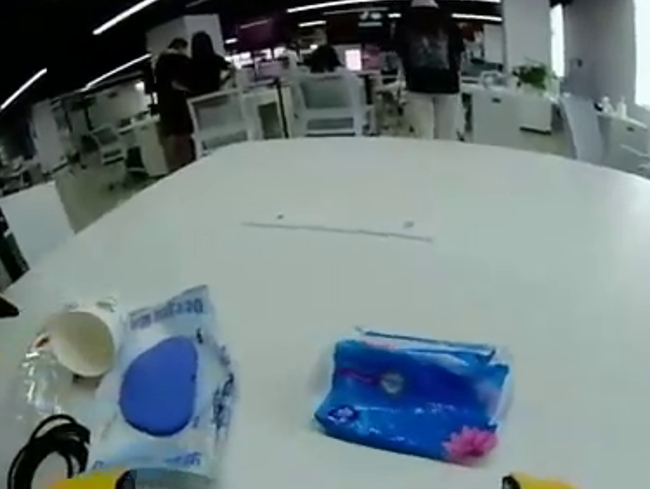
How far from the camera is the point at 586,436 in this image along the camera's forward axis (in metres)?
0.19

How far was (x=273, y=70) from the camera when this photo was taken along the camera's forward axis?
338.4cm

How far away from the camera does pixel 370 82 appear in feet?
10.27

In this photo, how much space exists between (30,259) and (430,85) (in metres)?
2.80

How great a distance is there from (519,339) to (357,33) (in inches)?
135.02

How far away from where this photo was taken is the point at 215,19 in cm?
480.5

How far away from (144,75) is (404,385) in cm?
618.5

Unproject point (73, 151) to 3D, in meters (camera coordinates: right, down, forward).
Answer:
(-3.778, -1.642, 4.569)

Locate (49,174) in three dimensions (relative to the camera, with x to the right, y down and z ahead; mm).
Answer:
(-4097, -1311, 4357)

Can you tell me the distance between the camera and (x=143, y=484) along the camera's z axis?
0.20 metres

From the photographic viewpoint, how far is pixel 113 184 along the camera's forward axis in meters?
4.31

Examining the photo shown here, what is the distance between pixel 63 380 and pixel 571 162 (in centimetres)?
112.2

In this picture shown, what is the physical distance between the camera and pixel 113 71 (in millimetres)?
4624

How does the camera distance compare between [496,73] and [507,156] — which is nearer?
[507,156]

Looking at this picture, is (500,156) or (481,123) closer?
(500,156)

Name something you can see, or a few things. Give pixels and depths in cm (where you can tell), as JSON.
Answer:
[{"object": "cup", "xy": [89, 337], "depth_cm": 28.2}, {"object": "pouch", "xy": [167, 396], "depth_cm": 26.4}, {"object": "blue pack", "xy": [415, 396], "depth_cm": 24.2}, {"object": "cable", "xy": [40, 460]}]

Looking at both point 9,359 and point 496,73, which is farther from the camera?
point 496,73

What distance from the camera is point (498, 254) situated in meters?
0.42
